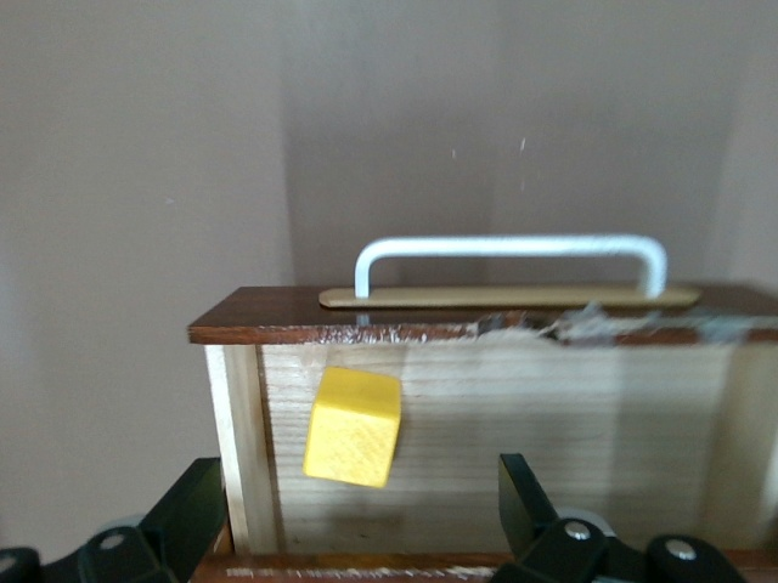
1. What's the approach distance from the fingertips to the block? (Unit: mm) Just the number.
94
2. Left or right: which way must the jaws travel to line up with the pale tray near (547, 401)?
right
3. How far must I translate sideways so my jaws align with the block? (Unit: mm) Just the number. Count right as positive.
-10
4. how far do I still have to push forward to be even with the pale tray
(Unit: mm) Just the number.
138
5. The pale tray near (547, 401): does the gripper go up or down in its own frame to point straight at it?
down
